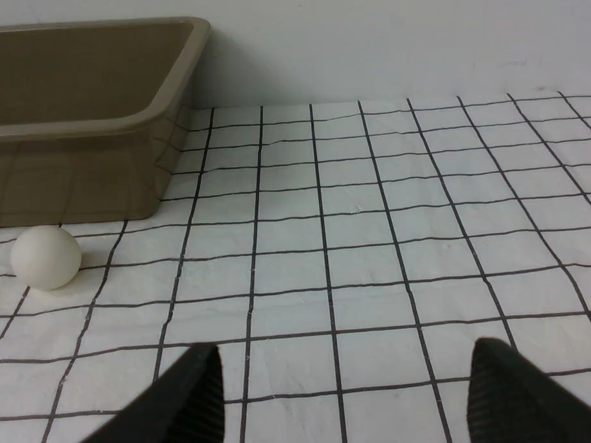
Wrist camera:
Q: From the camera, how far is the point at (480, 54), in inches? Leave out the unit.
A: 21.5
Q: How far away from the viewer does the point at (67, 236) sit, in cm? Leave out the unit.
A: 37.4
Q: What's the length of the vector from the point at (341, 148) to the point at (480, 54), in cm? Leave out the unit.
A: 17.0
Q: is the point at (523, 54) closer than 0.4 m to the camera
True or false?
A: False
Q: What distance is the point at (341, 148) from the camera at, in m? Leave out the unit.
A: 0.502
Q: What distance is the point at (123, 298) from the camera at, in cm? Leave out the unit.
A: 36.4
